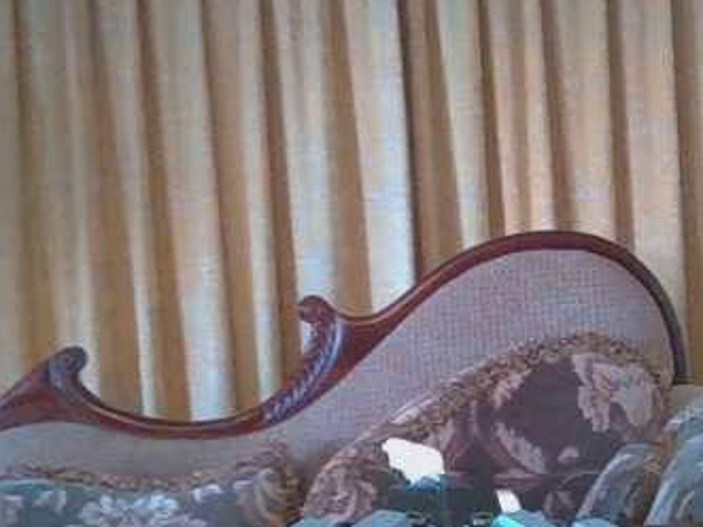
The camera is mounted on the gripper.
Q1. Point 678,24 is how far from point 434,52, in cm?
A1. From point 434,52 to point 678,24 it is 71 cm.

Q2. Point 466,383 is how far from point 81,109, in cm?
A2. From point 81,109 to point 466,383 it is 147 cm.

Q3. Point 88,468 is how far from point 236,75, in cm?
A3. From point 236,75 to point 88,468 it is 119 cm.

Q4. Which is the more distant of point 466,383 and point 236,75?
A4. Of the two, point 466,383 and point 236,75, the farther is point 236,75.

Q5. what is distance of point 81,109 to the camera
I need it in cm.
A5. The camera sees point 81,109 at a depth of 245 cm.

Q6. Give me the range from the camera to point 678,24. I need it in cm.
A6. The estimated depth of point 678,24 from the camera is 239 cm.

